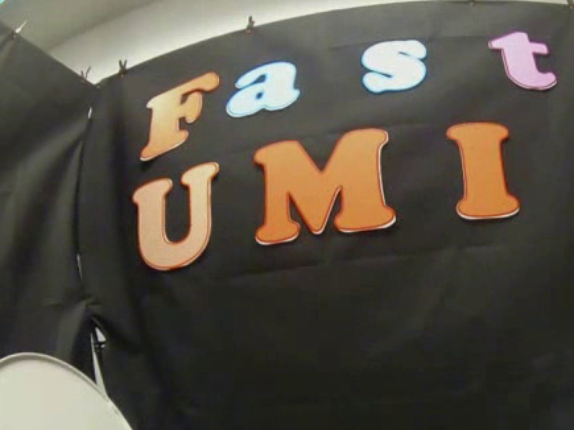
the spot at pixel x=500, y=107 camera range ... 112.8 centimetres
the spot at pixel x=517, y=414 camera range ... 86.2 centimetres
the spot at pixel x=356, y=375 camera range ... 104.3 centimetres
